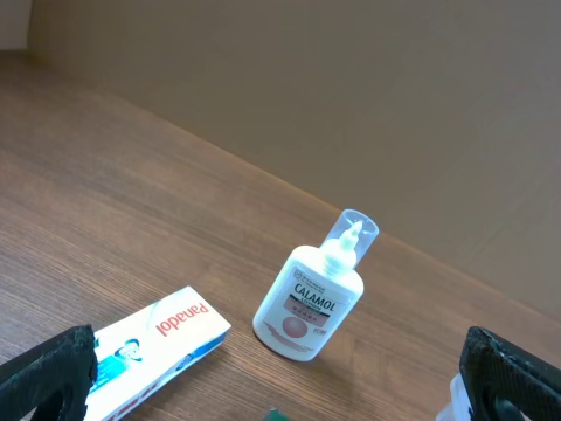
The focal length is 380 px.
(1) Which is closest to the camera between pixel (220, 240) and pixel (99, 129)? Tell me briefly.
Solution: Pixel (220, 240) is the nearer one.
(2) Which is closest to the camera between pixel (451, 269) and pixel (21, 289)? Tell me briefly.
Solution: Pixel (21, 289) is the nearer one.
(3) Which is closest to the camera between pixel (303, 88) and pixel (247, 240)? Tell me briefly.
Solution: Pixel (247, 240) is the nearer one.
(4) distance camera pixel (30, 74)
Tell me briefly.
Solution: 56.4 centimeters or so.
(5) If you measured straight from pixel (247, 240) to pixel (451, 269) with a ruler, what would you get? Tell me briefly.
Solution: 37.6 centimeters
